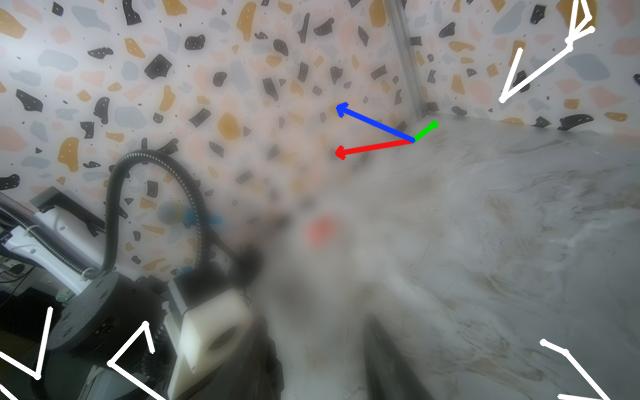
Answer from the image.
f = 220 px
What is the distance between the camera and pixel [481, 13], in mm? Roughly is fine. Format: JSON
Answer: {"value_mm": 461}
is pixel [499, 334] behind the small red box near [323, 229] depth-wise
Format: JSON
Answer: {"value": false}
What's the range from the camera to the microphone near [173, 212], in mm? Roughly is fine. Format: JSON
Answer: {"value_mm": 468}
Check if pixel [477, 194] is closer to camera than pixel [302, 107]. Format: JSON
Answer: {"value": true}
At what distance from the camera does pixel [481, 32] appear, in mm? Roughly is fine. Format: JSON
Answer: {"value_mm": 482}
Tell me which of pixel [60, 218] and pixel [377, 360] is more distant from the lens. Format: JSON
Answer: {"value": "pixel [60, 218]"}
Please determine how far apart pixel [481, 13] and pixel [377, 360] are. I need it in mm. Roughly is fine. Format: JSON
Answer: {"value_mm": 647}
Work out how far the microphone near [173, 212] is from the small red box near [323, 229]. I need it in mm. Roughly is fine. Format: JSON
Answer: {"value_mm": 333}
